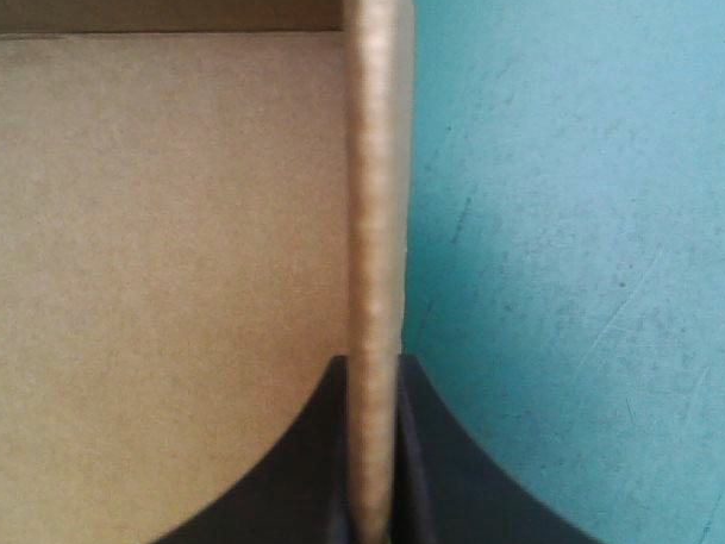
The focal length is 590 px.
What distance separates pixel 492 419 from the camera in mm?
281

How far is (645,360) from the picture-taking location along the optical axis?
10.49 inches

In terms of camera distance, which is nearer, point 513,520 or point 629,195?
point 513,520

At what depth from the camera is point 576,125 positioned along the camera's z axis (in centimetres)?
28.4

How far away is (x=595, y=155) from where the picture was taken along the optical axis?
0.28m

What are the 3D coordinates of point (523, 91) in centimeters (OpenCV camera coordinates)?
(8.1, -9.1, 29.3)

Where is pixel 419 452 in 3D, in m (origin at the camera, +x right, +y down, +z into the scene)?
(0.008, 0.025, 0.083)

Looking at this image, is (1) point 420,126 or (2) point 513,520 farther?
(1) point 420,126

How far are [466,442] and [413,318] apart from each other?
20.8 centimetres

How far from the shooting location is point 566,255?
0.28m

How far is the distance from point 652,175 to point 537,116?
0.198 feet

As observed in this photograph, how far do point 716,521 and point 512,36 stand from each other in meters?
0.24

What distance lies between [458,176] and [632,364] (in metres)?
0.12

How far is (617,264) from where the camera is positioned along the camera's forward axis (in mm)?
273

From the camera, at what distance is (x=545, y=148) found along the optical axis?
0.29 m

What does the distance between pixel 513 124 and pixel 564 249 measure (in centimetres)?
6.8

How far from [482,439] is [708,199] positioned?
0.494ft

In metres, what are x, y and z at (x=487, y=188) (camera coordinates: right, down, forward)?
(0.063, -0.042, 0.293)

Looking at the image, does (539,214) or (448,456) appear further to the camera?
(539,214)

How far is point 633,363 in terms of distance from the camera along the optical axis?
0.27m

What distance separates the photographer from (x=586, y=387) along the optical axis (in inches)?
10.71
